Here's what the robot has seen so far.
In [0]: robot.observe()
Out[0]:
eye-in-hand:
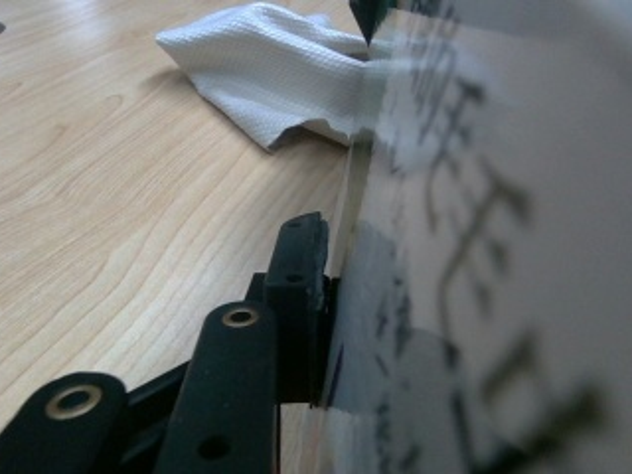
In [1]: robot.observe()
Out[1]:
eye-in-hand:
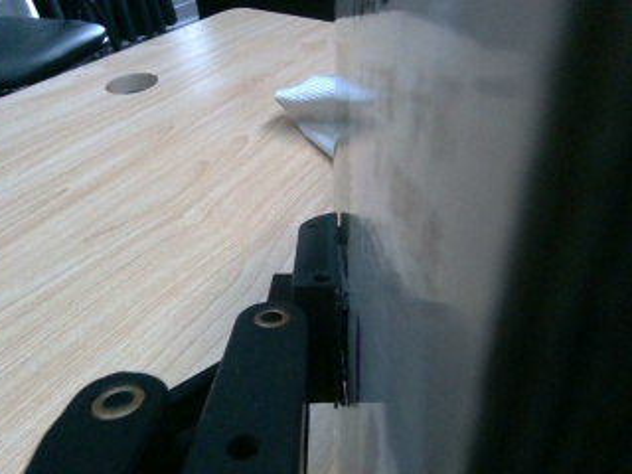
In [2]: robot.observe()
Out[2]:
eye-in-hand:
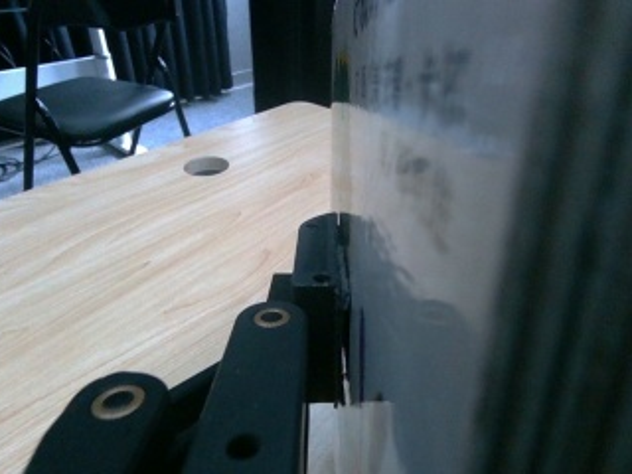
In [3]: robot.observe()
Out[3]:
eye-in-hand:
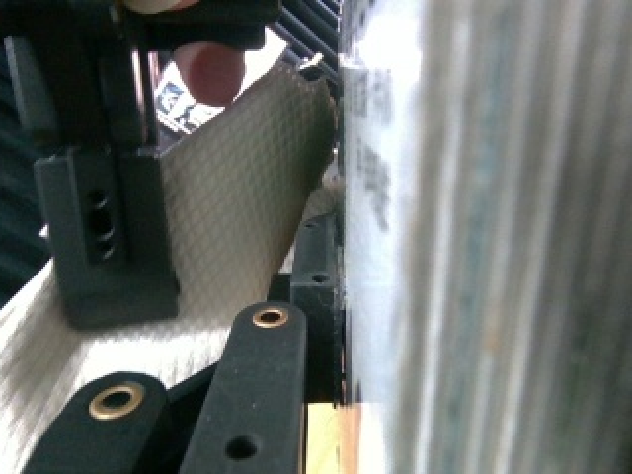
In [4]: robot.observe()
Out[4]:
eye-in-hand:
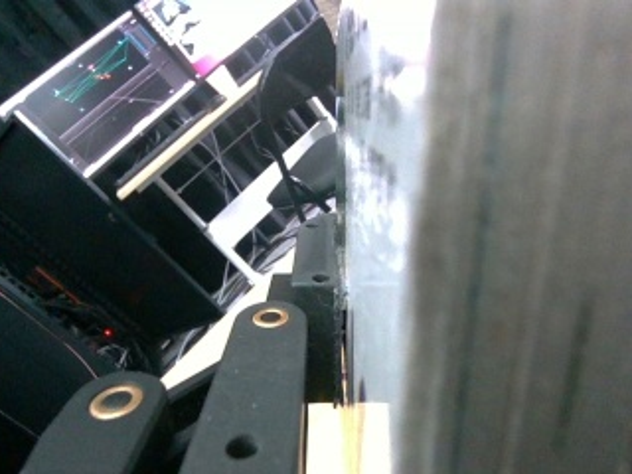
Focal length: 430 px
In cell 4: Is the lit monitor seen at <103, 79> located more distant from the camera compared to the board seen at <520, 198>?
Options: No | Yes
Yes
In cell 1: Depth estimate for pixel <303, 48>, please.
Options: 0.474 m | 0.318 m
0.474 m
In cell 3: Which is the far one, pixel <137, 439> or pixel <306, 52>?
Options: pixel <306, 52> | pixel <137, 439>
pixel <306, 52>
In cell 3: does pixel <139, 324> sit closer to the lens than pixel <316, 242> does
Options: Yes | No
Yes
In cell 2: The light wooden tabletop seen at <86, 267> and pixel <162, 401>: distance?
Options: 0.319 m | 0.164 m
0.319 m
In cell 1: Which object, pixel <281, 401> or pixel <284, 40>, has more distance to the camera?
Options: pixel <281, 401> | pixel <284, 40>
pixel <284, 40>
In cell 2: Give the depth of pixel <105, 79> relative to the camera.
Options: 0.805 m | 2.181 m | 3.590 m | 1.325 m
1.325 m
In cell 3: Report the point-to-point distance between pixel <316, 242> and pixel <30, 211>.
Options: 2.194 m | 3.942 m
2.194 m
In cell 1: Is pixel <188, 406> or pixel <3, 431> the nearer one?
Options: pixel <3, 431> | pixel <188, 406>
pixel <188, 406>
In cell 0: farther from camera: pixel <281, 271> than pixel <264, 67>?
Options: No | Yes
No
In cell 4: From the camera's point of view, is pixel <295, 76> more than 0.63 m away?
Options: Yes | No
Yes
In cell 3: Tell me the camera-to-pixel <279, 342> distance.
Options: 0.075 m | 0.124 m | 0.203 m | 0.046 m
0.075 m
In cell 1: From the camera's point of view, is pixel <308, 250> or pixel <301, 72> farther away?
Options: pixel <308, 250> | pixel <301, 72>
pixel <301, 72>
